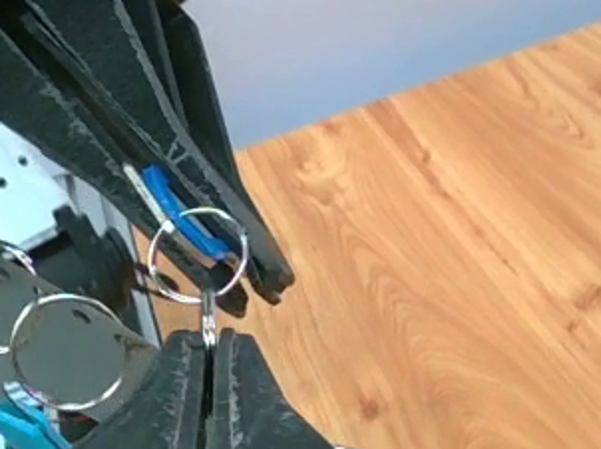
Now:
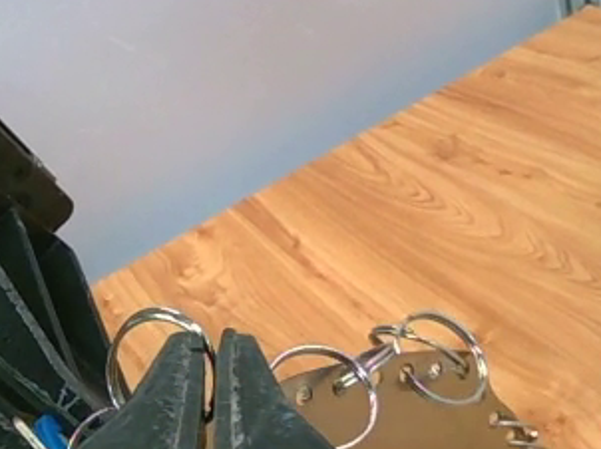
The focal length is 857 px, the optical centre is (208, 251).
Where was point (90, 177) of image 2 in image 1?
[233, 52]
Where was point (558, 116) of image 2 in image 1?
out of view
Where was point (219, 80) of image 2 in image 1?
out of view
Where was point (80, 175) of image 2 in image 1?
[214, 47]
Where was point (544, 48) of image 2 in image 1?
out of view
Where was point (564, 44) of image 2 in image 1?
out of view
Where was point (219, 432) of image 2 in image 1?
on the gripper
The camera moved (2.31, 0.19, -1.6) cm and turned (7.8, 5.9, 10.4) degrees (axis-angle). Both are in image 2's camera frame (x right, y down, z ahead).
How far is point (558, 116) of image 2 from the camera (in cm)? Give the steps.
Match in image 1: out of view, so can't triangulate
Depth ≈ 77.9 cm
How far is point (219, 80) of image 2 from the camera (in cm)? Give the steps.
Match in image 1: out of view, so can't triangulate
Depth ≈ 84.7 cm
